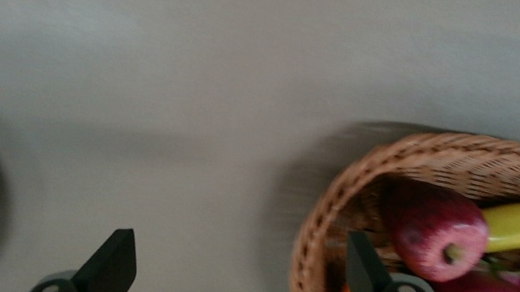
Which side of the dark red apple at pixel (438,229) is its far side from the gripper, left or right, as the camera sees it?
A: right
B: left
A: right
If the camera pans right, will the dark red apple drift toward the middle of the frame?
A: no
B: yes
B: yes
